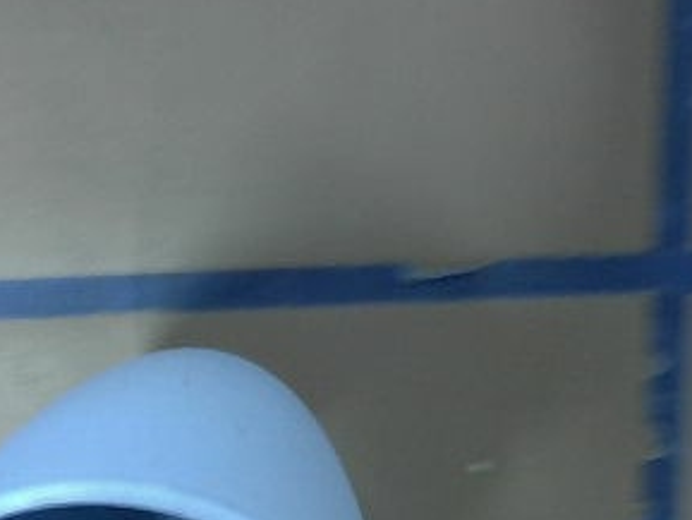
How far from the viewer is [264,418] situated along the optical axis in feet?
0.672

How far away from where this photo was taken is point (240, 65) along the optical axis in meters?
0.270

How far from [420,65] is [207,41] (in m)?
0.051

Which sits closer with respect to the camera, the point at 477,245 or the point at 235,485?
the point at 235,485

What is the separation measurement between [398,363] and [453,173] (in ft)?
0.159

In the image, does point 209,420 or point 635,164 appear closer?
point 209,420

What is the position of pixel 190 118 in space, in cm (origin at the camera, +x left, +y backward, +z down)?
(3.8, -27.1, -3.4)

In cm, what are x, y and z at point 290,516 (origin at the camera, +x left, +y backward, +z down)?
(0.8, -15.0, 3.5)

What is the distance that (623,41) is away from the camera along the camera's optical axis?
26.9 cm

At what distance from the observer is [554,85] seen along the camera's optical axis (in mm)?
270

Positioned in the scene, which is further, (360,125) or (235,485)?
(360,125)

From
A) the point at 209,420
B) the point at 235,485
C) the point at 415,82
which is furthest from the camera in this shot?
the point at 415,82

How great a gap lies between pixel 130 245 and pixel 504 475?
0.110 meters

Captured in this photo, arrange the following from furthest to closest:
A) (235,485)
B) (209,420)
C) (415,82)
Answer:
(415,82) → (209,420) → (235,485)

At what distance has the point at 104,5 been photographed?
0.268 m

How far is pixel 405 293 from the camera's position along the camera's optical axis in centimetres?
27.5

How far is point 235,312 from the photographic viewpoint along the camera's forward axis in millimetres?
276

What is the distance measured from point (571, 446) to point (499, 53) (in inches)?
3.87

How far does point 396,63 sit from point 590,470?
0.112 meters

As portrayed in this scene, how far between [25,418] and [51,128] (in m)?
0.073

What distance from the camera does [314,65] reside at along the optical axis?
0.270 metres

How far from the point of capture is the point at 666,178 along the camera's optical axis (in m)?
0.272

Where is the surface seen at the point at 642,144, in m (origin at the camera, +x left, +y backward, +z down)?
(-0.071, -0.272, -0.027)
